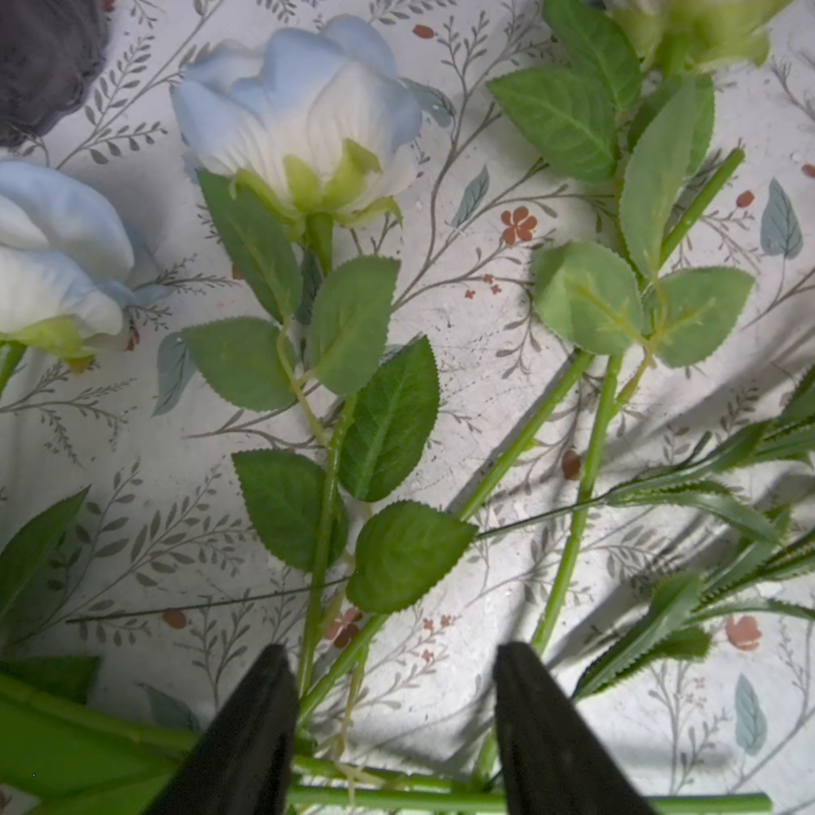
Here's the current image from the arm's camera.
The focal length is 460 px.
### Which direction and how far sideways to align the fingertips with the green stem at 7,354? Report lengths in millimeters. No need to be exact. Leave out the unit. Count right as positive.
-132

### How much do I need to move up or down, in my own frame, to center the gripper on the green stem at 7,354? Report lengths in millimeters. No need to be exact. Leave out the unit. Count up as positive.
32

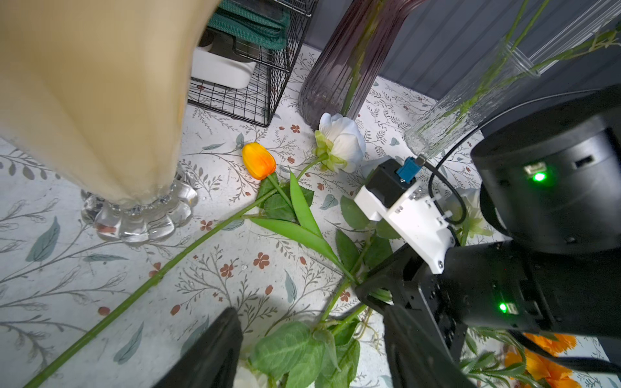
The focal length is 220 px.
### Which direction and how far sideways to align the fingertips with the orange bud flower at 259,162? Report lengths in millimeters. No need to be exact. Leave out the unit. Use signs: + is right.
-59

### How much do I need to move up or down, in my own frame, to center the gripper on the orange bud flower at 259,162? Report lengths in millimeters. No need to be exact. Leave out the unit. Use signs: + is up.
4

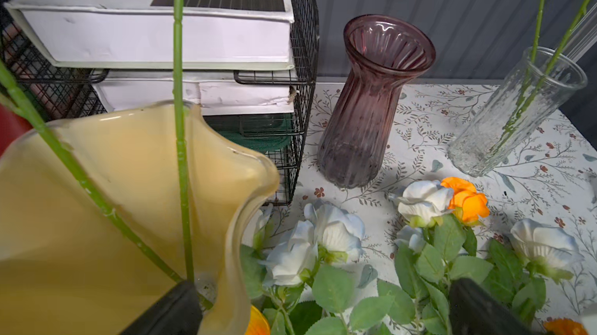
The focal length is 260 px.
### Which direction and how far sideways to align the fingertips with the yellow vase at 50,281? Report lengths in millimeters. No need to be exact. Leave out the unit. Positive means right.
-143

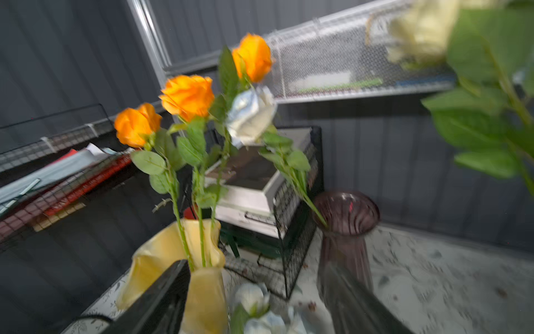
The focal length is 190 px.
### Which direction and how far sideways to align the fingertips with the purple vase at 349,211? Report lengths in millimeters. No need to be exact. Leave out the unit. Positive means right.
149

